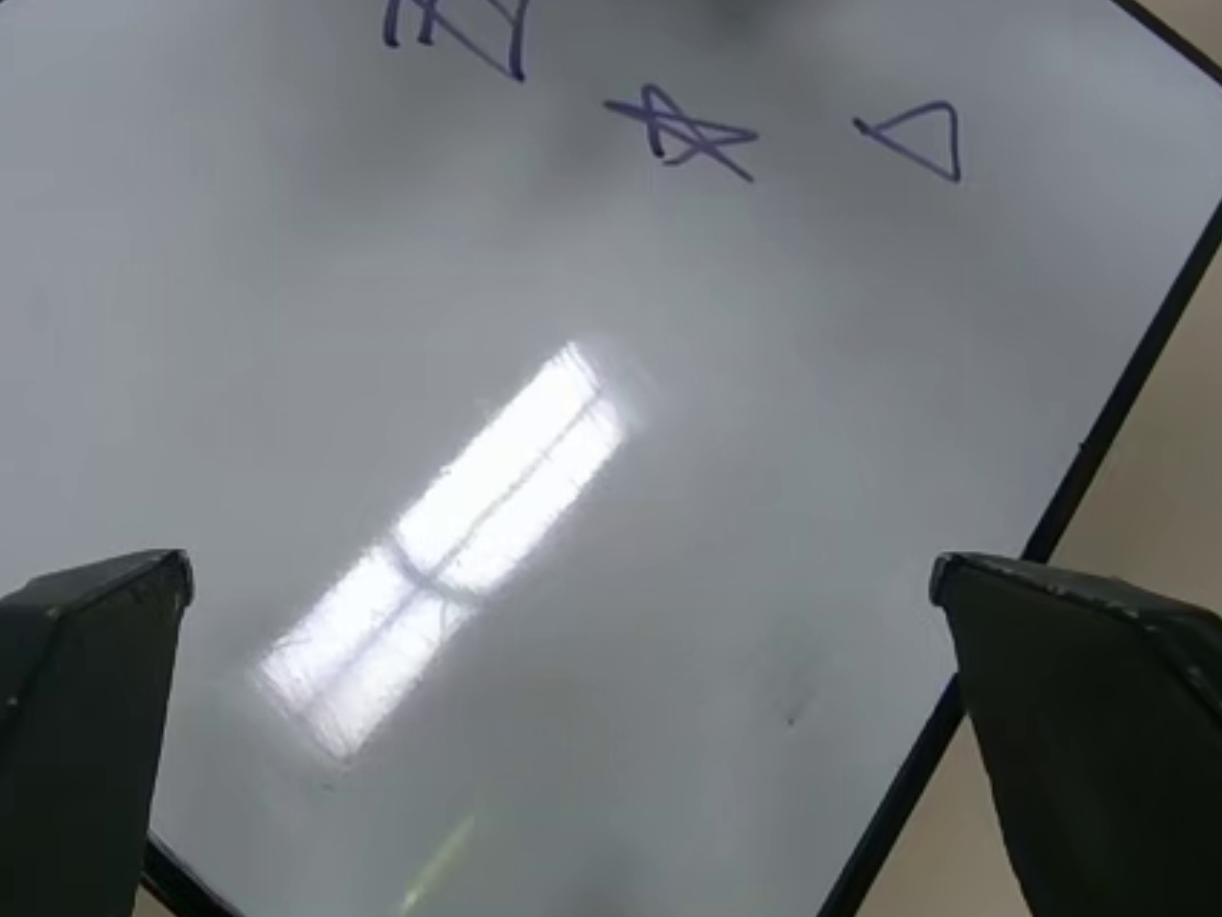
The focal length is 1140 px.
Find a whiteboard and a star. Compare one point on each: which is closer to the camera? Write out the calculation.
Whiteboard: at (562, 343), depth ~ 18.9 cm
Star: at (700, 136), depth ~ 21.5 cm
Depths: 18.9 < 21.5
Answer: whiteboard
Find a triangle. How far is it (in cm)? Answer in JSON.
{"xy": [924, 136], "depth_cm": 23.3}
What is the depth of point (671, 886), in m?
0.161
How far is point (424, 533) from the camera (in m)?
0.169
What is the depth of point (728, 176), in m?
0.213
